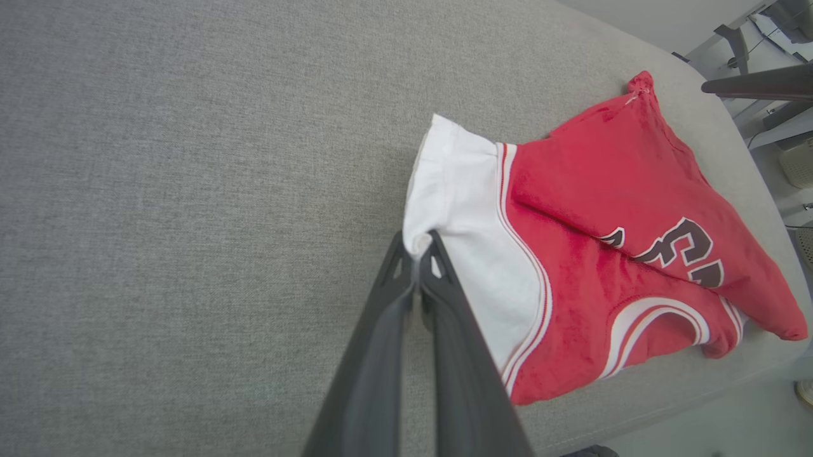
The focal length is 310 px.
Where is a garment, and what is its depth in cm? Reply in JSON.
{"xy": [611, 259], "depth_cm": 23.9}
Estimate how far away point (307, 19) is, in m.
0.219
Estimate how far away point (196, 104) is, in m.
0.173
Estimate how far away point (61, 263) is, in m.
0.134
